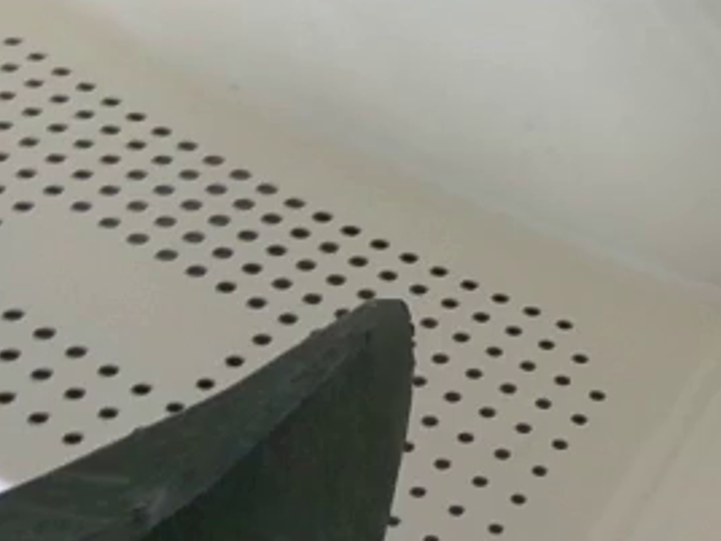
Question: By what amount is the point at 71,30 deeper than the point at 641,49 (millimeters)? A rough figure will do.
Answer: 85 mm

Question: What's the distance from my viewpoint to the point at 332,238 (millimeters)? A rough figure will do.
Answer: 324 mm

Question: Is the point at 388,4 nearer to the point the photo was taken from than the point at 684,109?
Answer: no

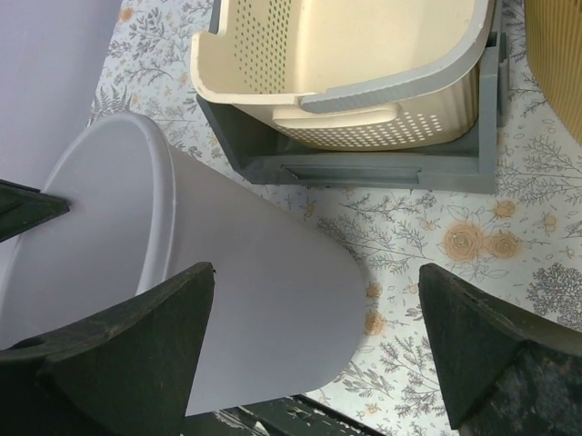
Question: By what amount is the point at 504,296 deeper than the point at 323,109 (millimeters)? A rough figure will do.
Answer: 75 mm

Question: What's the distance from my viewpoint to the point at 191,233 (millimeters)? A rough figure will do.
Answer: 237 mm

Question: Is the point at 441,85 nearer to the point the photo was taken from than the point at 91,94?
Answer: yes

